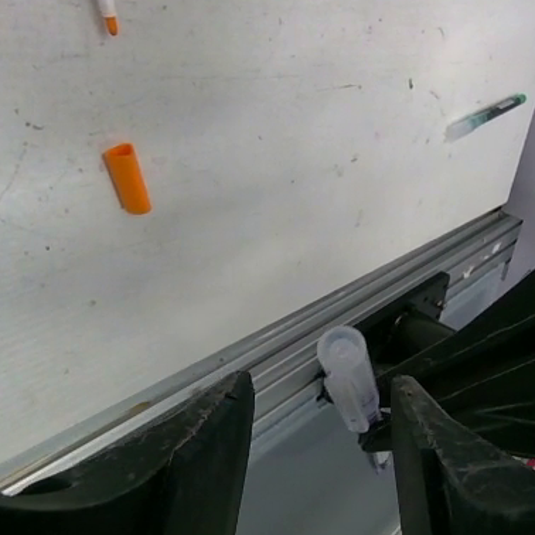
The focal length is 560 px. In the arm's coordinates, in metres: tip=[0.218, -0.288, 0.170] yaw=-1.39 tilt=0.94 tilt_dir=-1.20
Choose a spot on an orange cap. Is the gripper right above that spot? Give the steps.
Orange cap: at (119, 159)
Where the gripper would land: (15, 209)
Error right in the picture ≈ 0.045 m
Error up in the picture ≈ 0.007 m
Picture right, in the arm's axes = (cos(yaw), sin(yaw)) = (cos(-1.39), sin(-1.39)) = (0.180, -0.984)
Picture up, in the arm's axes = (-sin(yaw), cos(yaw)) = (0.984, 0.180)
Move = error right · picture right + error up · picture up = 0.045 · (0.180, -0.984) + 0.007 · (0.984, 0.180) = (0.015, -0.043) m
New position = tip + move = (0.218, -0.288) + (0.015, -0.043) = (0.233, -0.331) m
Length of the move = √(0.015² + (-0.043)²) = 0.046 m
Lined up (within 0.02 m)? 0.046 ≥ 0.02, so no
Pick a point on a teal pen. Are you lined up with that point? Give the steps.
Teal pen: at (469, 123)
Where the gripper would land: (15, 209)
Error right in the picture ≈ 0.384 m
Error up in the picture ≈ -0.085 m (as if seen from straight overhead; perspective puts the point's pixel above the landing spot)
Picture right, in the arm's axes = (cos(yaw), sin(yaw)) = (cos(-1.39), sin(-1.39)) = (0.180, -0.984)
Picture up, in the arm's axes = (-sin(yaw), cos(yaw)) = (0.984, 0.180)
Move = error right · picture right + error up · picture up = 0.384 · (0.180, -0.984) + (-0.085) · (0.984, 0.180) = (-0.015, -0.393) m
New position = tip + move = (0.218, -0.288) + (-0.015, -0.393) = (0.203, -0.681) m
Length of the move = √((-0.015)² + (-0.393)²) = 0.393 m
Lined up (within 0.02 m)? 0.393 ≥ 0.02, so no
